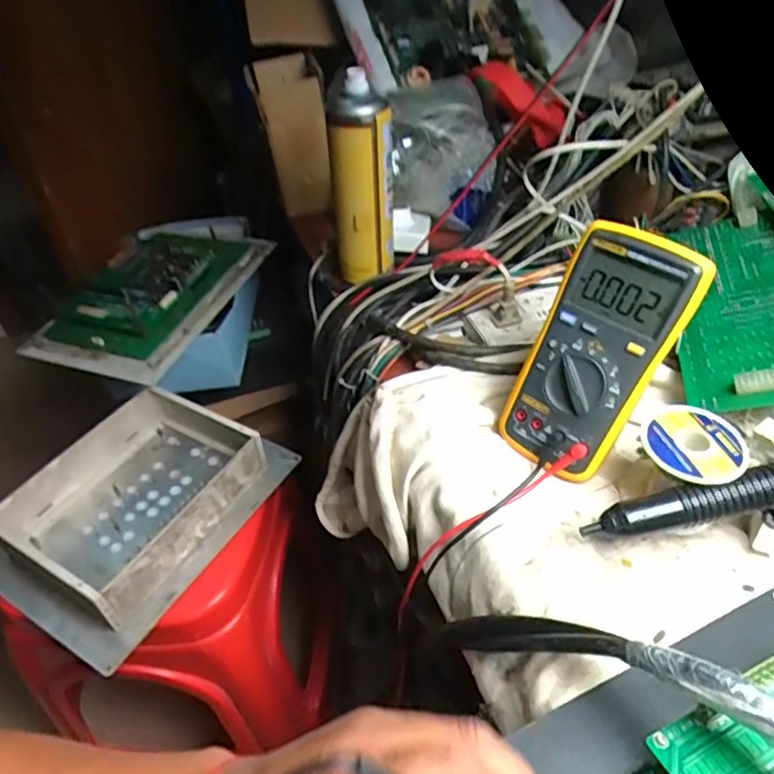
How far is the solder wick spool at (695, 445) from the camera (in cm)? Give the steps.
Edge pixels: (644, 424), (747, 468)
Real span ~ 7.5 cm
Span in pixels = sqrt((747 - 644)**2 + (468 - 424)**2) = 112 px
Focal length ~ 590 px
Depth = focal length * real span / span in pixels = 590 * 7.5 / 112 = 39.5 cm
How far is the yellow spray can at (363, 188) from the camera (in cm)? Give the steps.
Edge pixels: (352, 66), (370, 278)
Real span ~ 21.8 cm
Span in pixels = sqrt((370 - 352)**2 + (278 - 66)**2) = 213 px
Depth = focal length * real span / span in pixels = 590 * 21.8 / 213 = 60.4 cm
